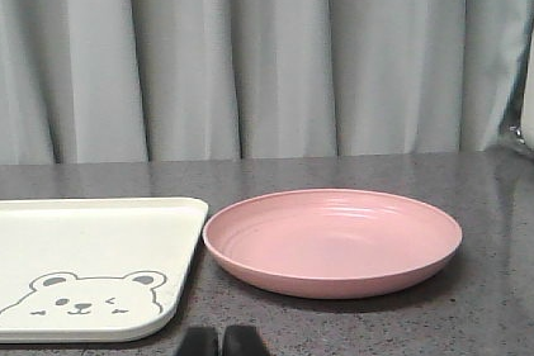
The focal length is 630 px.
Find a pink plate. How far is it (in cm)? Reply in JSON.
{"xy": [305, 242], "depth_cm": 52.8}
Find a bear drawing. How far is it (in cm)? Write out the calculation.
Location: (62, 299)
Edge pixels: (18, 301), (156, 299)
Size in the image = √((156 − 18)² + (301 − 299)²) = 138 px
Real size ≈ 10.1 cm
Depth = focal length × real size ÷ size in the image = 630 × 10.1 ÷ 138 = 46.1 cm
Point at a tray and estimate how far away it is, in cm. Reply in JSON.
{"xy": [17, 270], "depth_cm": 51.0}
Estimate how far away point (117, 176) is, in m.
0.790
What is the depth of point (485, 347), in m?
0.374
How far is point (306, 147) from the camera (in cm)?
84.1
